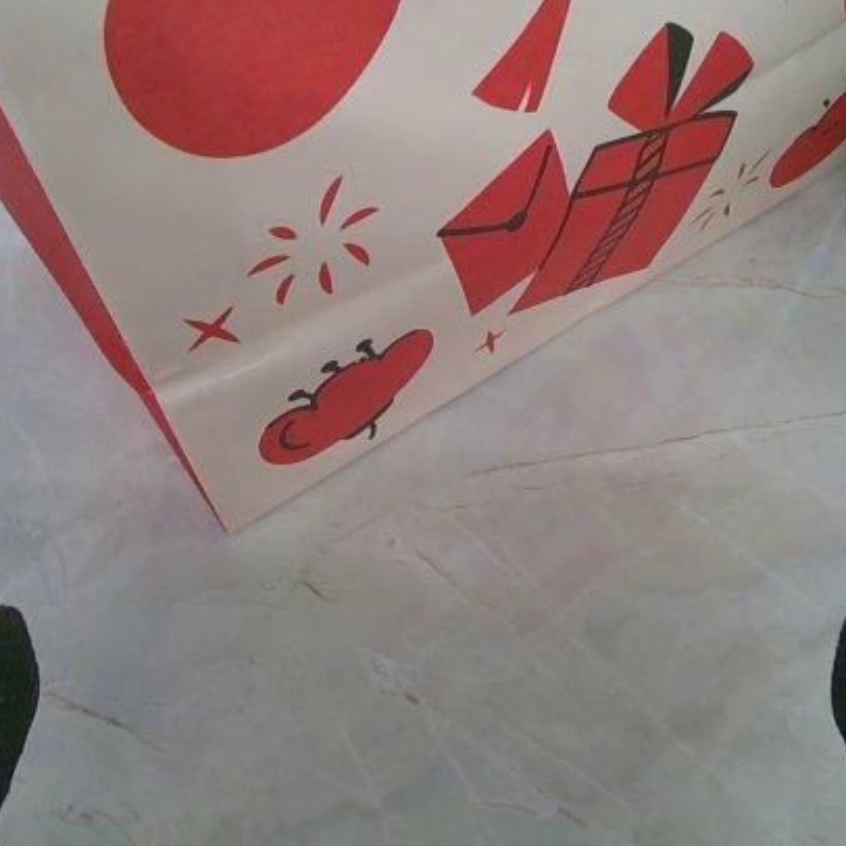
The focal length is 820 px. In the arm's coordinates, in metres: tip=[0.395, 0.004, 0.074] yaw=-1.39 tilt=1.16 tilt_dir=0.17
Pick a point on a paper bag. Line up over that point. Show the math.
Paper bag: pixel (399, 117)
Going straight down, the gripper lands at: (430, 781)
Error right in the picture ≈ -0.005 m
Error up in the picture ≈ 0.064 m
Picture right, in the arm's axes = (cos(yaw), sin(yaw)) = (cos(-1.39), sin(-1.39)) = (0.180, -0.984)
Picture up, in the arm's axes = (-sin(yaw), cos(yaw)) = (0.984, 0.180)
Move = error right * picture right + error up * picture up = -0.005 * (0.180, -0.984) + 0.064 * (0.984, 0.180) = (0.062, 0.016) m
New position = tip + move = (0.395, 0.004) + (0.062, 0.016) = (0.457, 0.020) m
Distance to move = sqrt(0.062^2 + 0.016^2) = 0.064 m
Already lined up (within 0.02 m)? 0.064 >= 0.02, so no
